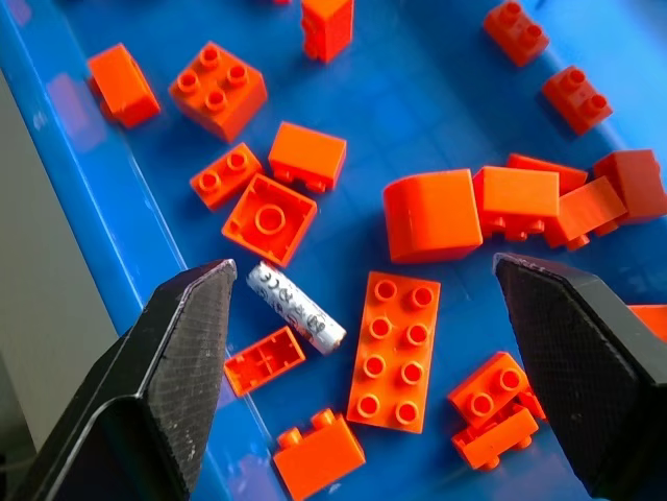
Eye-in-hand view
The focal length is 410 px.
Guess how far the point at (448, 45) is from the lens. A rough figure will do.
Its depth is about 8 in.
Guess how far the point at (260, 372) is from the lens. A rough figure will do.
Its depth is about 6 in.
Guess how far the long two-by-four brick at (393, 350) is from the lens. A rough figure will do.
Its depth is about 6 in.
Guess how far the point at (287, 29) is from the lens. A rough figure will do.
Its depth is about 8 in.
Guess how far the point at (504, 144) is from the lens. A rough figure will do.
Its depth is about 8 in.
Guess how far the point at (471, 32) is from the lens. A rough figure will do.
Its depth is about 8 in.
